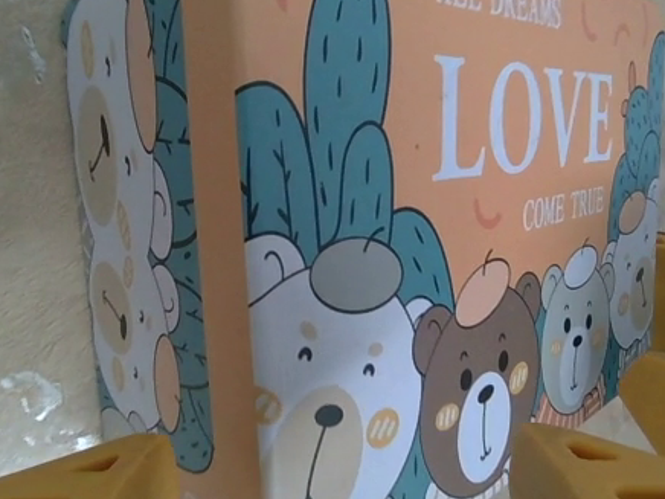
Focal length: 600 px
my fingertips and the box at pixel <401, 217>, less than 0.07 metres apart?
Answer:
Yes.
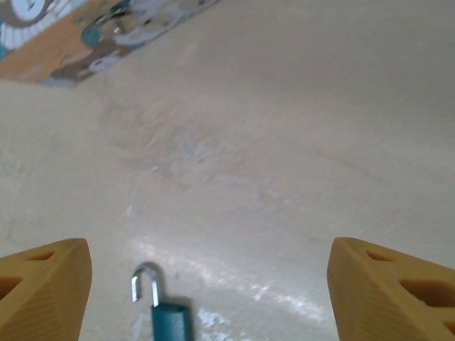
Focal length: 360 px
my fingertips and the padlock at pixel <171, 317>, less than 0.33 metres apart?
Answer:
Yes.
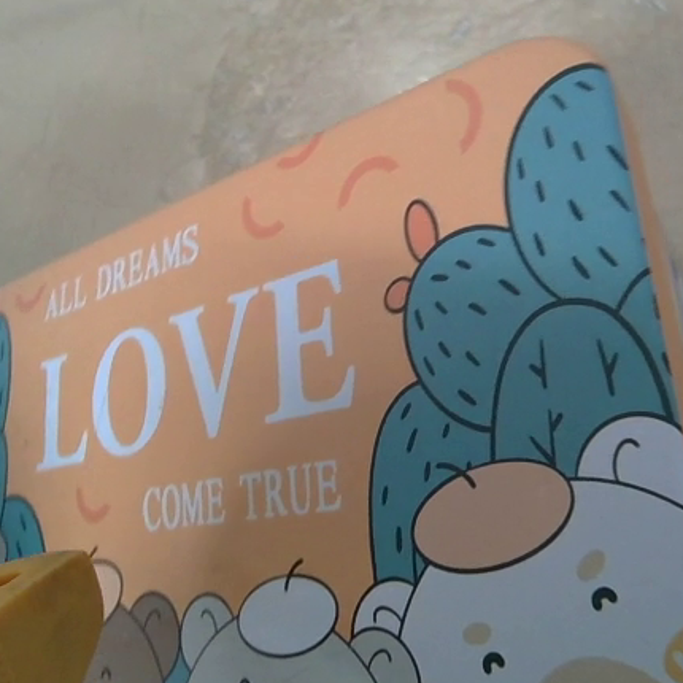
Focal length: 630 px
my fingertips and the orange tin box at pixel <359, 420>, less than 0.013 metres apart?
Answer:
No.
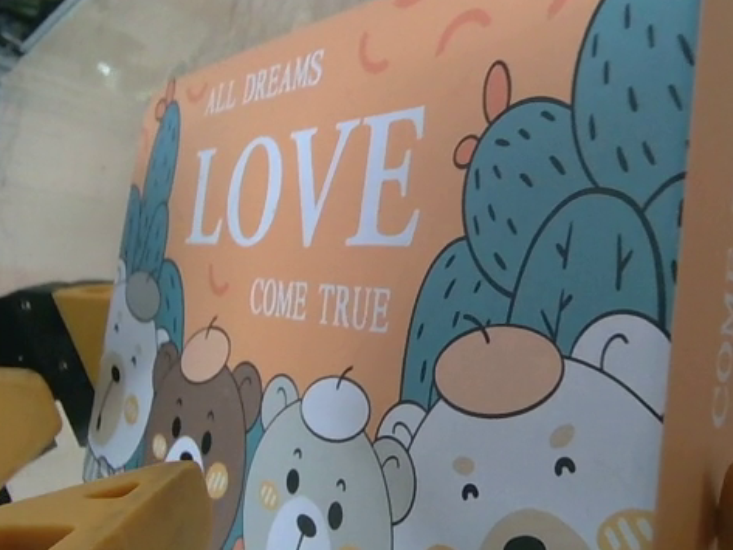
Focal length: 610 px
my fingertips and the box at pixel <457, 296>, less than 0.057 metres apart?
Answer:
Yes.
